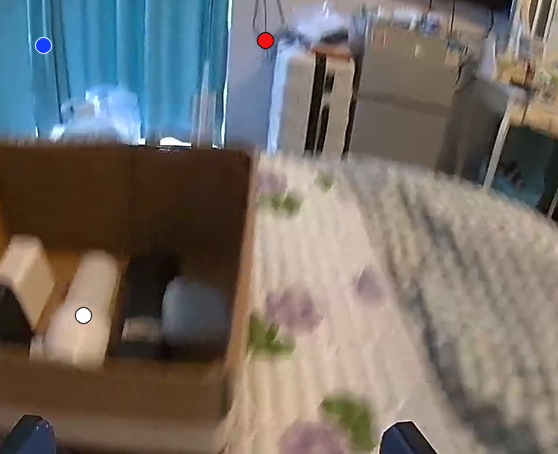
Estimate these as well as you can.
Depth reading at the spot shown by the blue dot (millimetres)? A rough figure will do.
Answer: about 1840 mm
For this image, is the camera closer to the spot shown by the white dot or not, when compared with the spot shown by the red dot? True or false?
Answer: true
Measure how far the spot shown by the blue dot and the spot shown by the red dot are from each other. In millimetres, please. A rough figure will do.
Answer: about 1073 mm
